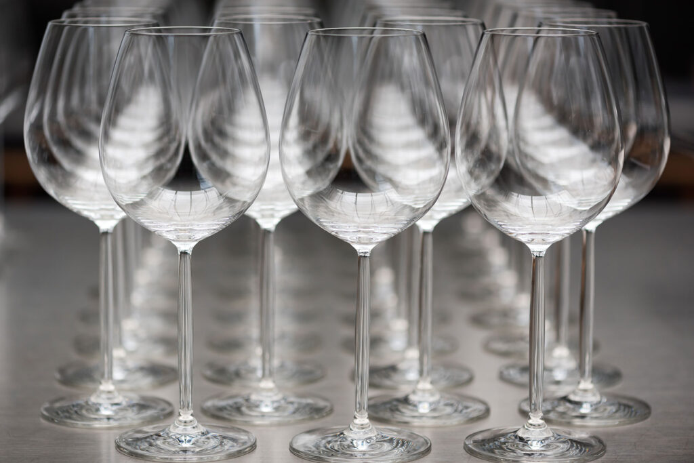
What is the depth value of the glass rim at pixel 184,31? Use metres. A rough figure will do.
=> approx. 1.03m
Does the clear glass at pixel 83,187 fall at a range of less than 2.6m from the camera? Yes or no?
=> yes
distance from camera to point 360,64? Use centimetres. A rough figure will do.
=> approx. 99cm
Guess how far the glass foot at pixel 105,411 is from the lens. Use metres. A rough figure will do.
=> approx. 1.08m
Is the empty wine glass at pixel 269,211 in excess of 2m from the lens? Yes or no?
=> no
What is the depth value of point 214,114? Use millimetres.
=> approx. 1004mm
